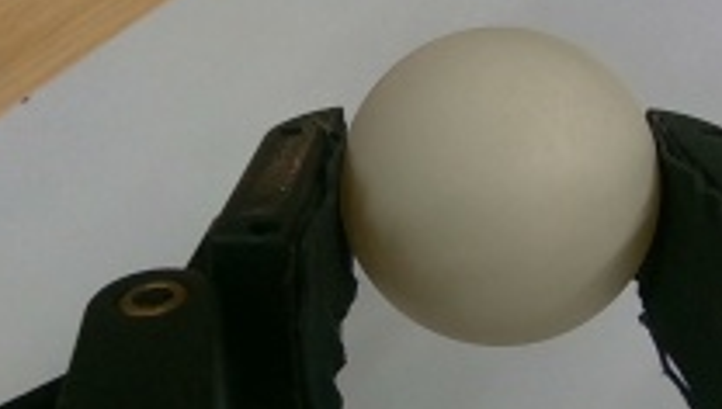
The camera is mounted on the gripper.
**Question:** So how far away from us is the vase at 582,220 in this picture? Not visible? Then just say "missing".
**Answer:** missing

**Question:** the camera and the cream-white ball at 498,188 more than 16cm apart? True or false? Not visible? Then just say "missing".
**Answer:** false

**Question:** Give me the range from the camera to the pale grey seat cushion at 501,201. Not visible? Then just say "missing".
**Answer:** missing

